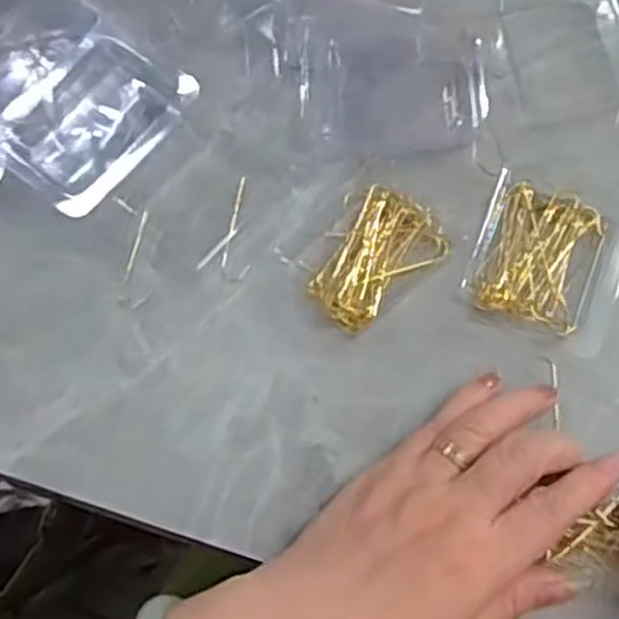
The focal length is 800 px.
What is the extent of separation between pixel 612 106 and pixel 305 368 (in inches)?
8.23

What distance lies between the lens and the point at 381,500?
33.2cm

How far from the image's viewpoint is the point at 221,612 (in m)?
0.319

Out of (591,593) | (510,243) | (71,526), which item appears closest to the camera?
(591,593)

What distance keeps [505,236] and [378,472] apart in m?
0.126

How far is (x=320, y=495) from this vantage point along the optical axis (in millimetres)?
364

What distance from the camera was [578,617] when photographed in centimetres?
33.7

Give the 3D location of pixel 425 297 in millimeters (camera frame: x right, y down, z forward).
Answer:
(56, -6, 380)

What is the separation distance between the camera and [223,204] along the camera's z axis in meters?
0.409

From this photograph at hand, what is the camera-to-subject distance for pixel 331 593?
1.023ft

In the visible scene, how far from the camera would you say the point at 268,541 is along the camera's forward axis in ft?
1.189

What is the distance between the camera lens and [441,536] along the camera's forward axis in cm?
31.5

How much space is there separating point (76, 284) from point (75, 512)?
0.352m

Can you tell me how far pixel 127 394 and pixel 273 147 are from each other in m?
0.144

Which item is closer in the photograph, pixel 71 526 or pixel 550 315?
pixel 550 315

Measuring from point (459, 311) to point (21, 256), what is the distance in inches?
8.58

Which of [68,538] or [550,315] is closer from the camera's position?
[550,315]

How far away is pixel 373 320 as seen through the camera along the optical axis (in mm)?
380

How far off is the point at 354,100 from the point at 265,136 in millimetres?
51

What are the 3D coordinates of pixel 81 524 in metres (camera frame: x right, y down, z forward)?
(-0.190, 0.179, 0.707)

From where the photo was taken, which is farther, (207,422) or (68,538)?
(68,538)

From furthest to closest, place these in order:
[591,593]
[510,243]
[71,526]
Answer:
[71,526], [510,243], [591,593]

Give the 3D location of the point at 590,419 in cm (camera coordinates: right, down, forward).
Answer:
(12.7, 4.9, 35.6)
